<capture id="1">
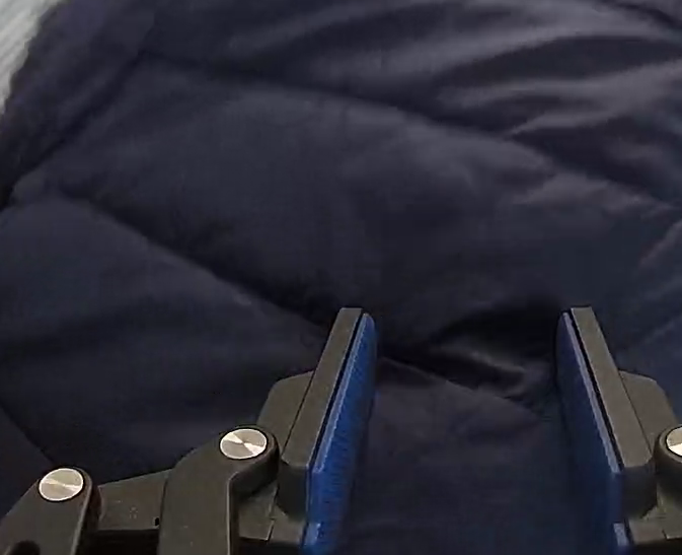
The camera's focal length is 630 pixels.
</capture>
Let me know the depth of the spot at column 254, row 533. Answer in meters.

Approximately 0.07 metres

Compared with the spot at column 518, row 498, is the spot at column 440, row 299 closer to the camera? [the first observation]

No

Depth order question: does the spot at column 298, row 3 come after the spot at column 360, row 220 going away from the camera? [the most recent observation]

Yes

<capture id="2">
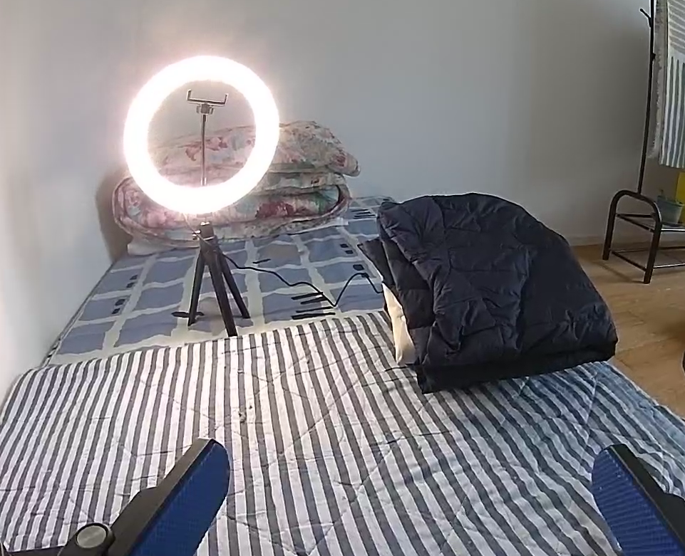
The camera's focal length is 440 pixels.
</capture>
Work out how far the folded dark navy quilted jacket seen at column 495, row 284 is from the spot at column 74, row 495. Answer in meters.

Approximately 0.55 metres

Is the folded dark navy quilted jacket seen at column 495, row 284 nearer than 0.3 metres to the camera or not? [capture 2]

No

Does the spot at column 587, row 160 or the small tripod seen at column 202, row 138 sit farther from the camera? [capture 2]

The spot at column 587, row 160

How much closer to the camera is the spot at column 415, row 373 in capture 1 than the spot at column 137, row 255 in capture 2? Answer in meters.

1.15 metres

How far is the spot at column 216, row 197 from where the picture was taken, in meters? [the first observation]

Approximately 0.18 metres

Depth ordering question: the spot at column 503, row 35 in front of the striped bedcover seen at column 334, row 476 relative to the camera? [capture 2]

No

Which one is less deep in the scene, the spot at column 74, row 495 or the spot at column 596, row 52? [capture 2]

The spot at column 74, row 495

